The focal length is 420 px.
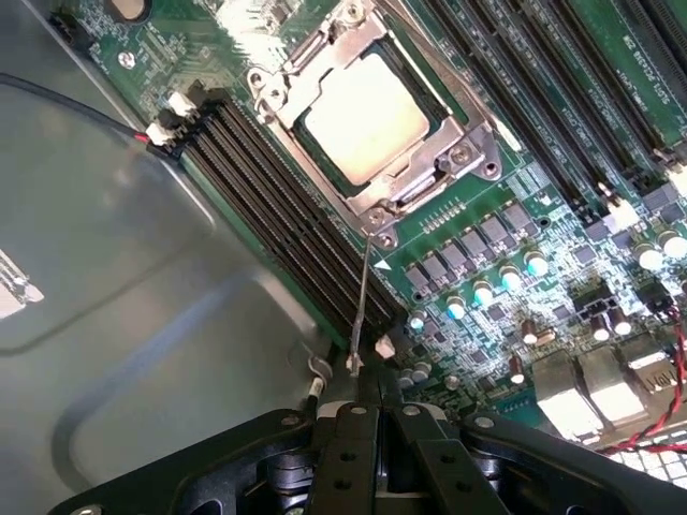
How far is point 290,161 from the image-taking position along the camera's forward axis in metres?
0.203

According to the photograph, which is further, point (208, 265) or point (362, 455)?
point (208, 265)

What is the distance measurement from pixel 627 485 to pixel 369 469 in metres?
0.047

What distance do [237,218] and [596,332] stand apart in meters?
0.178

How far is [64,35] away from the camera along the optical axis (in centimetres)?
20.1

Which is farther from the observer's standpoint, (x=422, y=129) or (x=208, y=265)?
(x=208, y=265)

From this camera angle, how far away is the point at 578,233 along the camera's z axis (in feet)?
0.581

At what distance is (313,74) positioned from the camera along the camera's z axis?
176mm

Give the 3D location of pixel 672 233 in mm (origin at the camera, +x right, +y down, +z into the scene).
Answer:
(129, -11, 163)

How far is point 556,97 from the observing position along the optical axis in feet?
0.517

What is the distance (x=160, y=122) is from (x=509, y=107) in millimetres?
151

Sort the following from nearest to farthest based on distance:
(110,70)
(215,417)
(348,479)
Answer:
(348,479) → (215,417) → (110,70)

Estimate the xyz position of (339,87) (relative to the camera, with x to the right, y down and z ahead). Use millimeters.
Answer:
(-1, -72, 174)

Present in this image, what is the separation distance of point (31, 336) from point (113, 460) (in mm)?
46

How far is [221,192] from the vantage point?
0.215 meters

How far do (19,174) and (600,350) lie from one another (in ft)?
0.825

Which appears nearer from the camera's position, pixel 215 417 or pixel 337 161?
pixel 215 417

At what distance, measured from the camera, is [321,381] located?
0.721 feet

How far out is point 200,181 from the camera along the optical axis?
8.65 inches

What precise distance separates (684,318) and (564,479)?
0.429ft

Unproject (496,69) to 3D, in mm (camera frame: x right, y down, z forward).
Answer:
(58, -73, 159)

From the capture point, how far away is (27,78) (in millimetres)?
180

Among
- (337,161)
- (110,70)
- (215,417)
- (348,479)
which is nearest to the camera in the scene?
(348,479)
